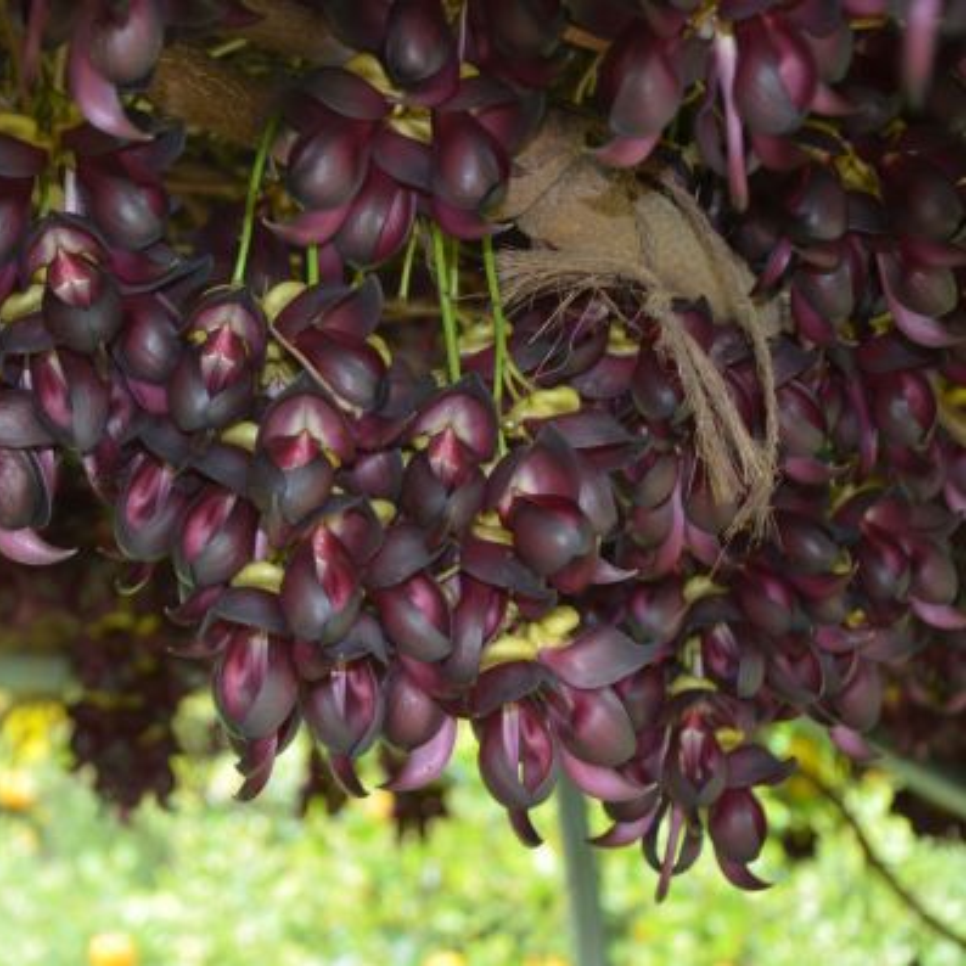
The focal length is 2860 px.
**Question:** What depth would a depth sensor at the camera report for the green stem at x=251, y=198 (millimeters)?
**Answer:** 874 millimetres.

